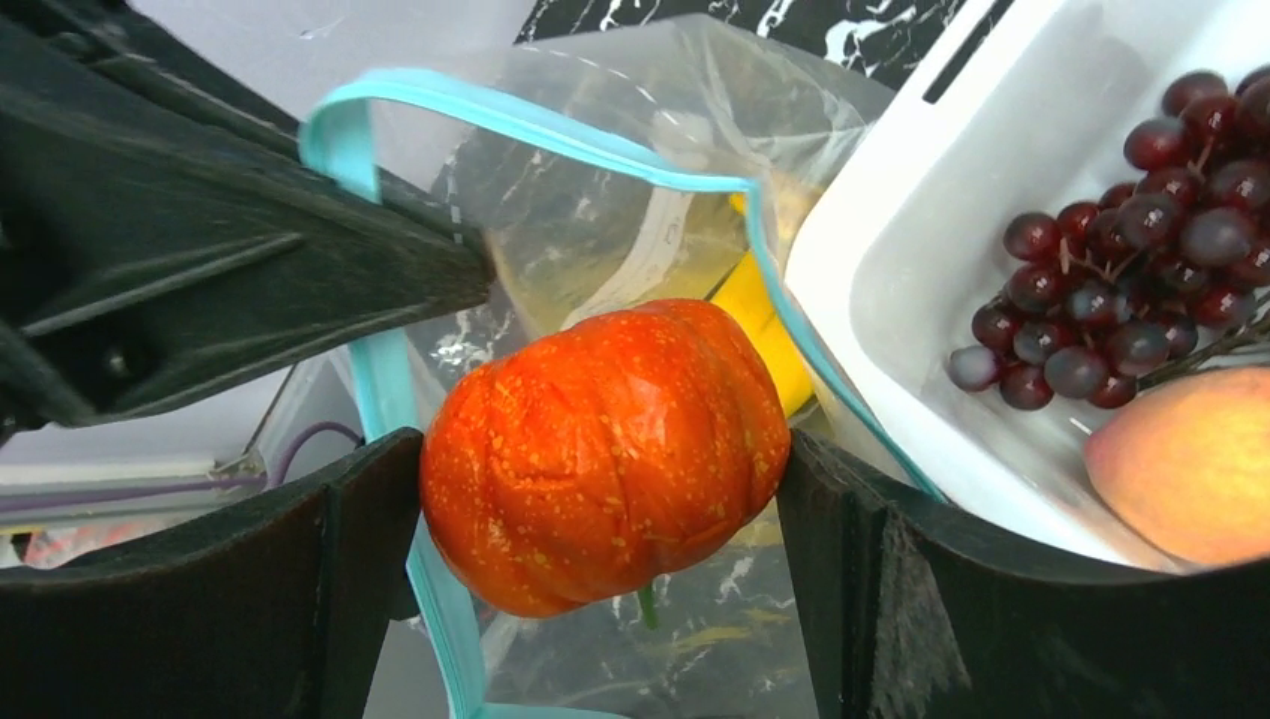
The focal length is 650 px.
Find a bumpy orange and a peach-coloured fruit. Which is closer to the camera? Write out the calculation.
Bumpy orange: at (605, 448), depth ≈ 10.7 cm
Peach-coloured fruit: at (1179, 450), depth ≈ 21.7 cm
Comparison: 10.7 < 21.7
Answer: bumpy orange
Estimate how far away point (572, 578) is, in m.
0.113
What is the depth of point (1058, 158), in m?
0.260
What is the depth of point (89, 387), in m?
0.122
